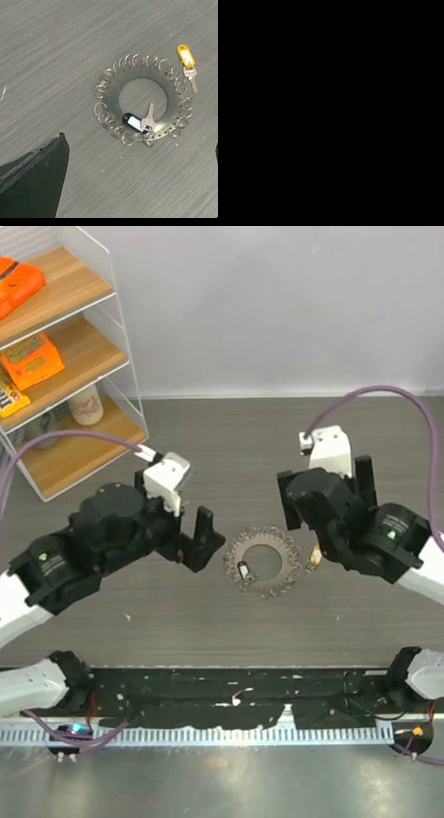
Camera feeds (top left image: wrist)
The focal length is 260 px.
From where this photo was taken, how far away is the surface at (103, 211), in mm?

The camera is 397 mm from the surface at (103, 211).

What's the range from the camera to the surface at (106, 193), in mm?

Estimated at 404 mm.

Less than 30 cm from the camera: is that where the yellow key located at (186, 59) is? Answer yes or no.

no

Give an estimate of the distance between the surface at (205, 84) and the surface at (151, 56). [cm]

I'd say 11.0 cm.

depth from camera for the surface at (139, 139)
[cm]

The surface at (139, 139) sits about 42.8 cm away.

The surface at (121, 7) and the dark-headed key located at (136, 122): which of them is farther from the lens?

That would be the surface at (121, 7).

